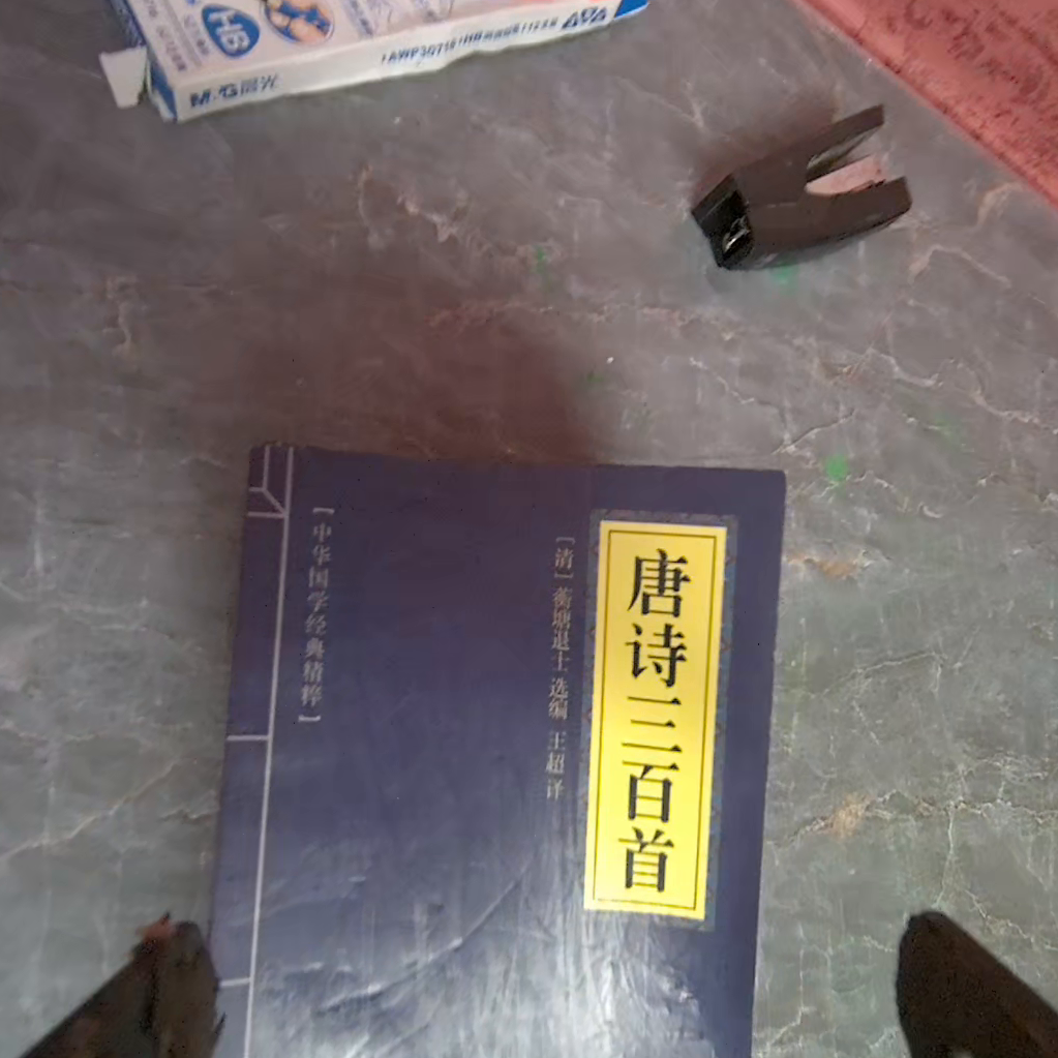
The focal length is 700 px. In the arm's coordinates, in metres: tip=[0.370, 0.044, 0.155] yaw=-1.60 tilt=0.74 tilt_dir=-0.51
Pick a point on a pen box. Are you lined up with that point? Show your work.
Pen box: pixel (366, 19)
Going straight down, the gripper lands at: (425, 835)
Error right in the picture: about -0.019 m
Error up in the picture: about 0.247 m
Picture right, in the arm's axes = (cos(yaw), sin(yaw)) = (cos(-1.60), sin(-1.60)) = (-0.029, -1.000)
Picture up, in the arm's axes = (-sin(yaw), cos(yaw)) = (1.000, -0.029)
Move = error right * picture right + error up * picture up = -0.019 * (-0.029, -1.000) + 0.247 * (1.000, -0.029) = (0.248, 0.012) m
Goal = tip + move = (0.370, 0.044) + (0.248, 0.012) = (0.618, 0.056) m
Distance to move = sqrt(0.248^2 + 0.012^2) = 0.248 m
Lined up (within 0.02 m)? 0.248 >= 0.02, so no
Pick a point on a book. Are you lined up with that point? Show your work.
Book: pixel (485, 748)
Going straight down, the gripper lands at: (425, 835)
Error right in the picture: about 0.014 m
Error up in the picture: about 0.019 m
Picture right, in the arm's axes = (cos(yaw), sin(yaw)) = (cos(-1.60), sin(-1.60)) = (-0.029, -1.000)
Picture up, in the arm's axes = (-sin(yaw), cos(yaw)) = (1.000, -0.029)
Move = error right * picture right + error up * picture up = 0.014 * (-0.029, -1.000) + 0.019 * (1.000, -0.029) = (0.019, -0.015) m
Goal = tip + move = (0.370, 0.044) + (0.019, -0.015) = (0.389, 0.029) m
Distance to move = sqrt(0.019^2 + (-0.015)^2) = 0.024 m
Lined up (within 0.02 m)? 0.024 >= 0.02, so no
